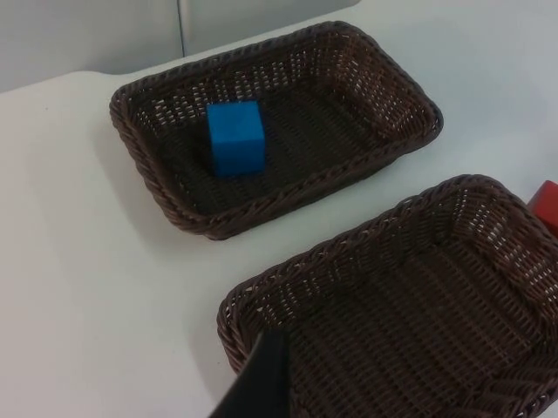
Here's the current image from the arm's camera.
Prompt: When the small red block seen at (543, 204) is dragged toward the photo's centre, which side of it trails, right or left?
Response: right

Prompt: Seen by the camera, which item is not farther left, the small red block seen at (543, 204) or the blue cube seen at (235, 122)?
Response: the small red block

